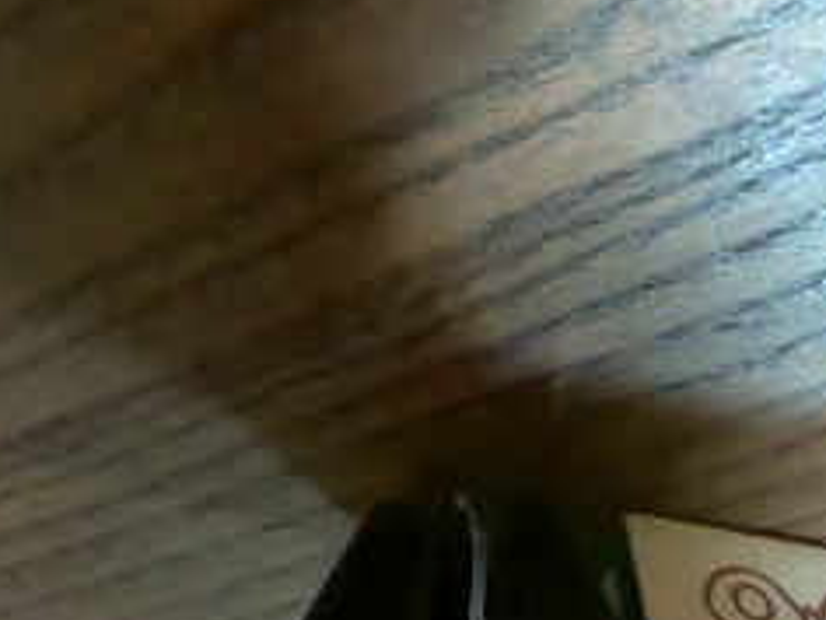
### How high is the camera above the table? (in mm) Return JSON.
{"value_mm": 65}

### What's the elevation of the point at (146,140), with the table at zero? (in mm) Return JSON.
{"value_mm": 0}

